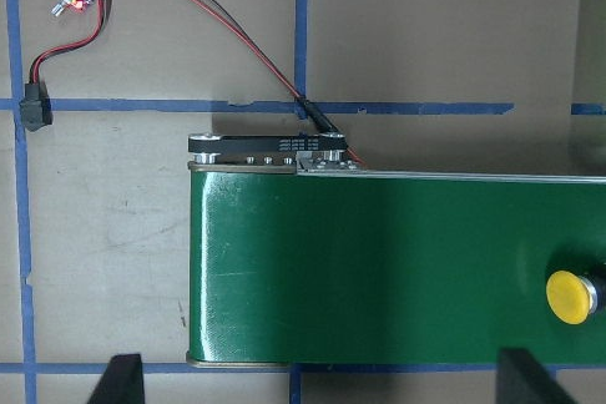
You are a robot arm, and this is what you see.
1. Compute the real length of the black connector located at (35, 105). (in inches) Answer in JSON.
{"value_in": 1.5}
